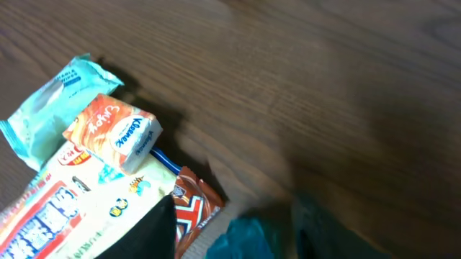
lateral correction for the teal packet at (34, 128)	left
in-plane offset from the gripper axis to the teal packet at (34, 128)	left: 19.0 cm / down: 2.2 cm
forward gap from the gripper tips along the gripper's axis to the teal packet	13.2 cm
